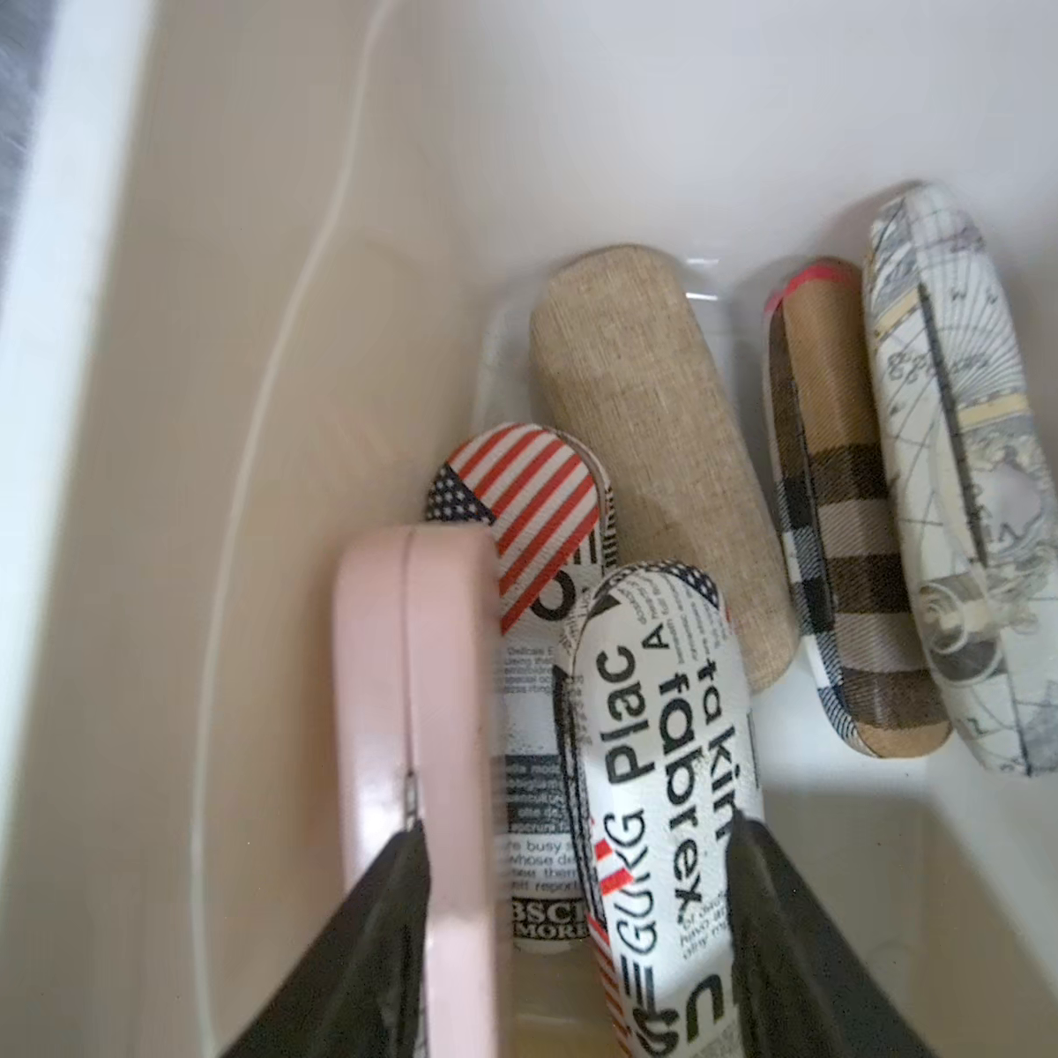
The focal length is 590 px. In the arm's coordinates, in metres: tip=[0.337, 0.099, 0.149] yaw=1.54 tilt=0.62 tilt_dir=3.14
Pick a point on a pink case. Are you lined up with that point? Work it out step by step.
Pink case: at (413, 687)
Going straight down, the gripper lands at: (566, 778)
Offset right in the picture ~ -0.031 m
Offset up in the picture ~ 0.024 m
Picture right, in the arm's axes = (cos(yaw), sin(yaw)) = (cos(1.54), sin(1.54)) = (0.031, 1.000)
Picture up, in the arm's axes = (-sin(yaw), cos(yaw)) = (-1.000, 0.031)
Move = offset right * picture right + offset up * picture up = -0.031 * (0.031, 1.000) + 0.024 * (-1.000, 0.031) = (-0.025, -0.030) m
New position = tip + move = (0.337, 0.099) + (-0.025, -0.030) = (0.312, 0.069) m
Distance to move = sqrt((-0.025)**2 + (-0.030)**2) = 0.039 m
Lined up (within 0.02 m)? 0.039 >= 0.02, so no
